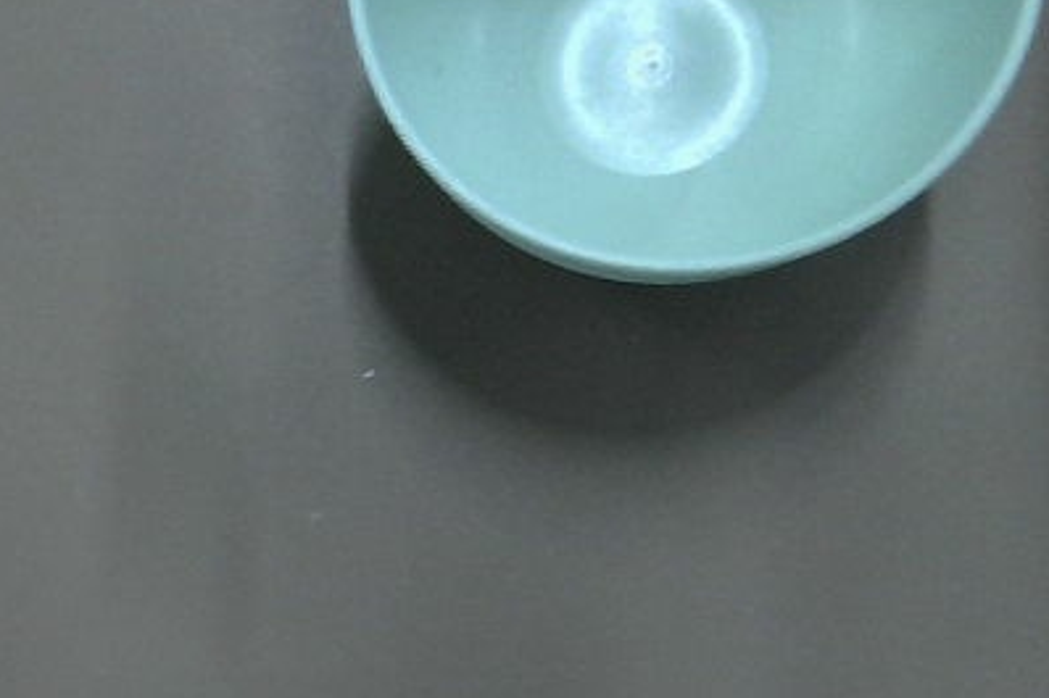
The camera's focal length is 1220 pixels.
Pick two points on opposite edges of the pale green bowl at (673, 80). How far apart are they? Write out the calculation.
Physical span: about 13.4 cm
Opposite edges: (372, 81), (1010, 81)
Span in the image = 1010 - 372 = 638 px
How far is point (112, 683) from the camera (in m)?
0.312
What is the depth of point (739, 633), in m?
0.290
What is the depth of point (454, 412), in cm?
30.6
